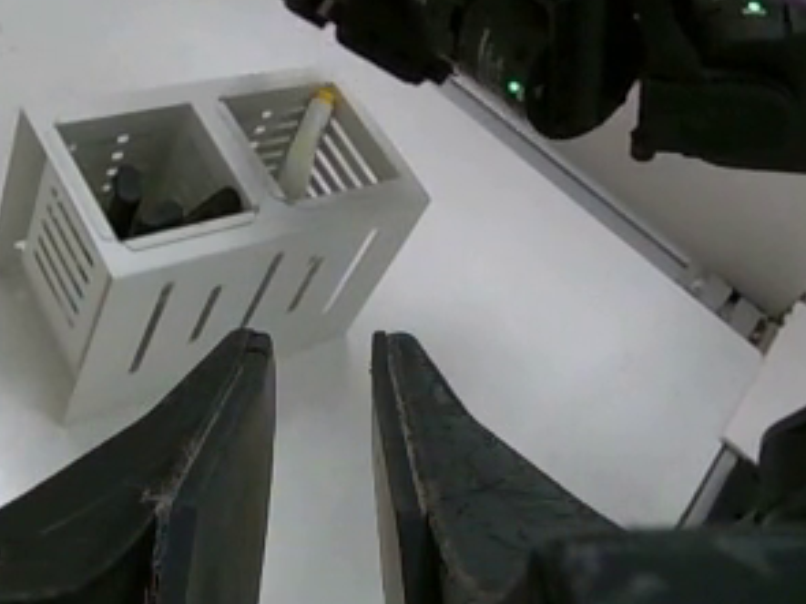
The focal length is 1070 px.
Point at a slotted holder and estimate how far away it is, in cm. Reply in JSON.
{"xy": [137, 307], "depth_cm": 49.7}
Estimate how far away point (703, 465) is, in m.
0.699
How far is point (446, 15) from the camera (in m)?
0.430
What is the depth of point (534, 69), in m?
0.394
